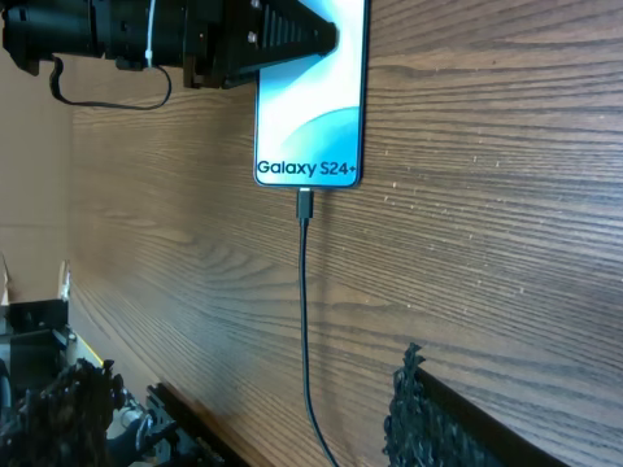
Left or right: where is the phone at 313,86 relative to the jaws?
right

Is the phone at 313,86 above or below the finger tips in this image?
above

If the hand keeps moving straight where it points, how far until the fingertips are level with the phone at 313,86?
25.2 cm

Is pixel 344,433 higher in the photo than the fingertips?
no

